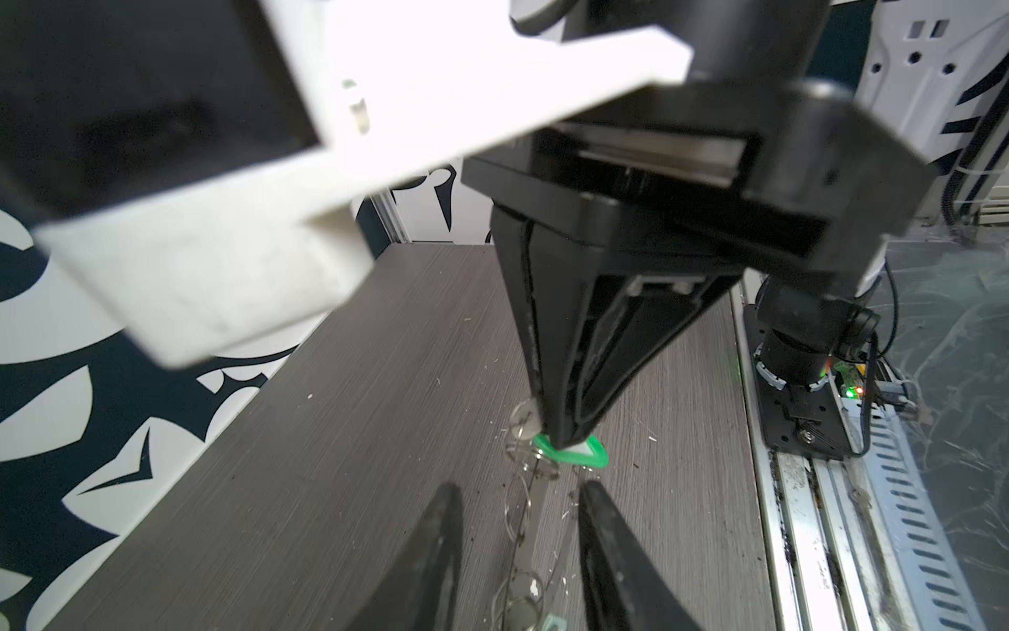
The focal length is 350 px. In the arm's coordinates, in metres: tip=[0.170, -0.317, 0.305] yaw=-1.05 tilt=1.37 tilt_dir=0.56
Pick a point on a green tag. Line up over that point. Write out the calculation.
Green tag: pixel (586, 454)
Going straight down, the gripper lands: below the picture
Error right in the picture ≈ 0.022 m
Error up in the picture ≈ 0.031 m
Picture right, in the arm's axes = (cos(yaw), sin(yaw)) = (cos(-1.05), sin(-1.05)) = (0.498, -0.867)
Picture up, in the arm's axes = (-sin(yaw), cos(yaw)) = (0.867, 0.498)
Move = error right * picture right + error up * picture up = 0.022 * (0.498, -0.867) + 0.031 * (0.867, 0.498) = (0.038, -0.004) m
New position = tip + move = (0.170, -0.317) + (0.038, -0.004) = (0.208, -0.321) m
Distance to move = sqrt(0.038^2 + (-0.004)^2) = 0.038 m
Lined up before moving (within 0.02 m)? 0.038 >= 0.02, so no
